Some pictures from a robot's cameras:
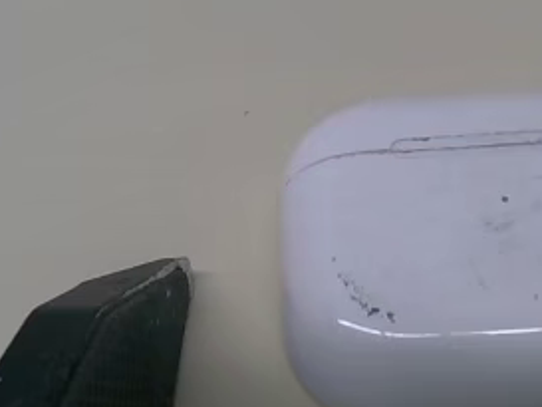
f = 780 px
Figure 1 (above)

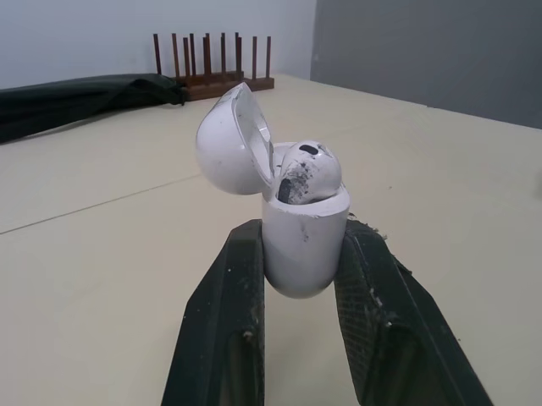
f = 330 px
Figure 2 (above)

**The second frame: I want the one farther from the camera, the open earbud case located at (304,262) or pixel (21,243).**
That's pixel (21,243).

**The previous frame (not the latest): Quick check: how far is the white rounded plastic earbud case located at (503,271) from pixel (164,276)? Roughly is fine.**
4cm or so.

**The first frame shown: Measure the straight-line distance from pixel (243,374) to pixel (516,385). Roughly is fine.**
Looks like 4cm.

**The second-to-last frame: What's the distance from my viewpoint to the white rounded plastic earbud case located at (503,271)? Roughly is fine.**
Somewhere near 8cm.

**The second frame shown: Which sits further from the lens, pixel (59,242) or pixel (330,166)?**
Pixel (59,242) is the farther one.

